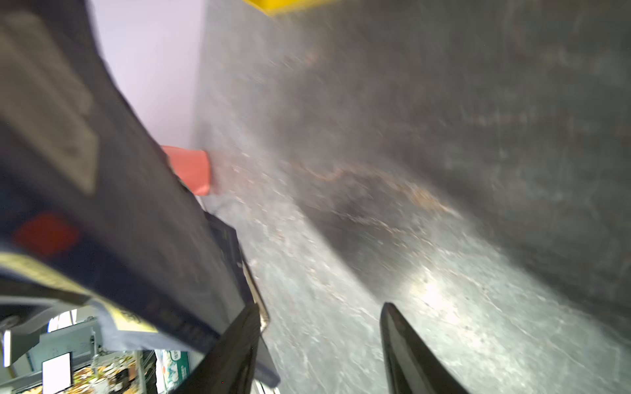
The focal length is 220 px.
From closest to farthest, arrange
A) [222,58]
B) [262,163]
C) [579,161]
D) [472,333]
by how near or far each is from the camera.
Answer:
[579,161], [472,333], [262,163], [222,58]

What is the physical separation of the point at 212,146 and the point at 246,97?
16.8cm

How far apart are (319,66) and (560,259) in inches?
8.14

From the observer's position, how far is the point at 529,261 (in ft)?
0.346

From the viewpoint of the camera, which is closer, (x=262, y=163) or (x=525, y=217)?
(x=525, y=217)

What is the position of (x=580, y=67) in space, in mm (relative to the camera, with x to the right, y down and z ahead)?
(110, -48, 92)

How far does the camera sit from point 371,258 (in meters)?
0.172

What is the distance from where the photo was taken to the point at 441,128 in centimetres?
13.3

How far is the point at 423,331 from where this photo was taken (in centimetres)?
14.4

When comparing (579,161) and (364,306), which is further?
(364,306)

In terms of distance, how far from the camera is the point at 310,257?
0.226 m

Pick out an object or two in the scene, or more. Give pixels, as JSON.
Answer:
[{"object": "book", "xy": [136, 205]}]

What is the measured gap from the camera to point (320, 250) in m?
0.214

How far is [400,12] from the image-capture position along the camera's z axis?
0.490 feet

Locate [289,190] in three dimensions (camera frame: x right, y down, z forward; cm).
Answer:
(-3.3, 0.0, 24.9)

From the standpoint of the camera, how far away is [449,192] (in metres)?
0.131

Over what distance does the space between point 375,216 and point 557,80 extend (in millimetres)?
114

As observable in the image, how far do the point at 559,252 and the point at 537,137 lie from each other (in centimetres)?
5.0
